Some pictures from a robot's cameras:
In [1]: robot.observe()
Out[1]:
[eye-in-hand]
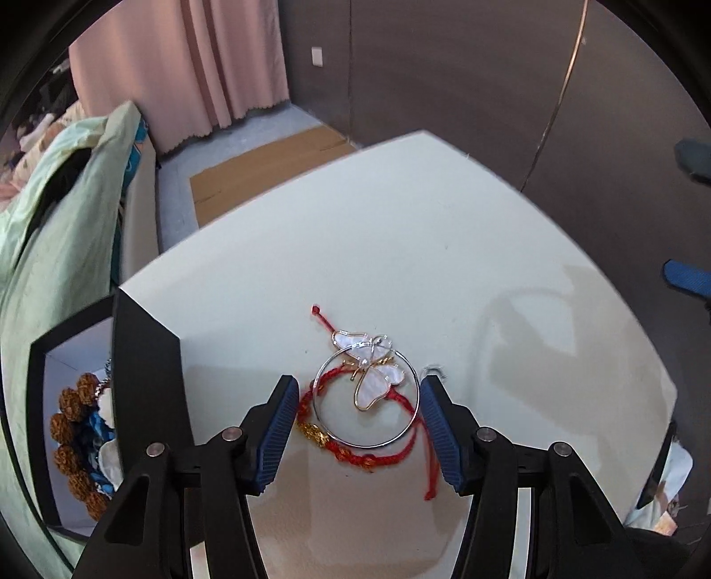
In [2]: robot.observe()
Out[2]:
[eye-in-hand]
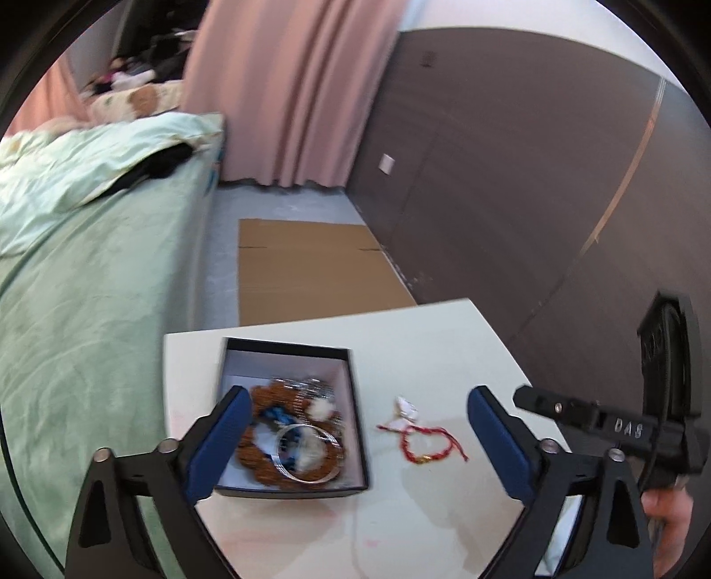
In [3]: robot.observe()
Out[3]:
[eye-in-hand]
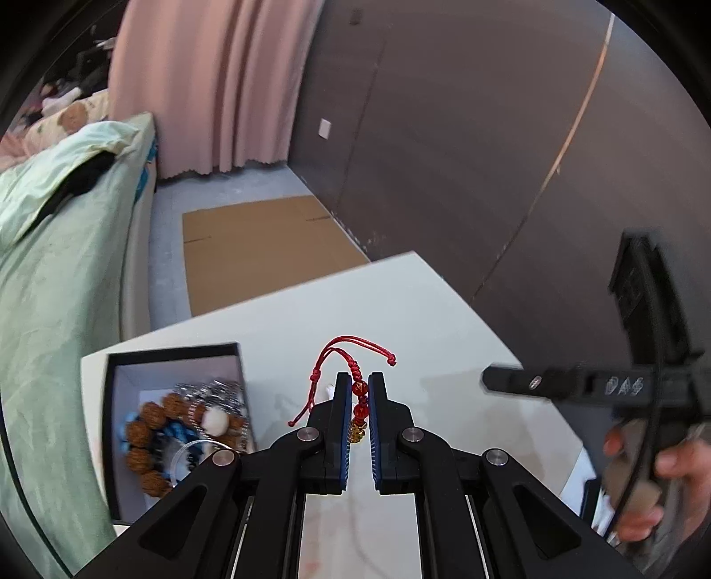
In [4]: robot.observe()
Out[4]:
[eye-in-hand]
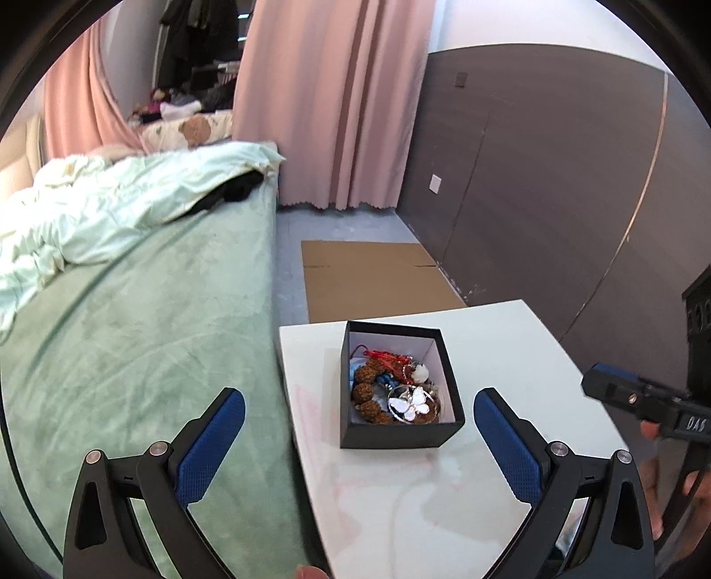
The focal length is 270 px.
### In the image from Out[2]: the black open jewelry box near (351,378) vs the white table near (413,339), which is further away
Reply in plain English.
I'd go with the white table.

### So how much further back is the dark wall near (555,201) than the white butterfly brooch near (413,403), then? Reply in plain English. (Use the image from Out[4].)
Around 383 millimeters, I think.

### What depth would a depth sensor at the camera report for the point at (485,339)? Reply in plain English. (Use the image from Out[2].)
369 millimeters.

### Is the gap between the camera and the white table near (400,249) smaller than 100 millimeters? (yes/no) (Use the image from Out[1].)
no

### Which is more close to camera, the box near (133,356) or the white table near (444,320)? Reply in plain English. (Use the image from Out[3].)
The box is closest.

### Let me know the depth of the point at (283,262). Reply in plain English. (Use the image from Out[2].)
Estimated at 1032 millimeters.

